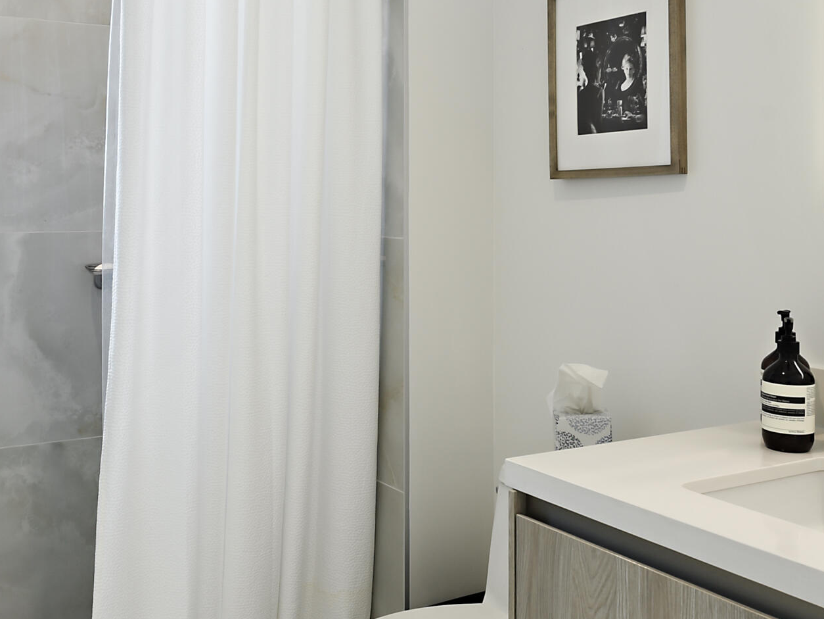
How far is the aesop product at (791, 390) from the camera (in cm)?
163.6
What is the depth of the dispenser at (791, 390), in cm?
163.6
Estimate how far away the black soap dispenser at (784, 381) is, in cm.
163.6
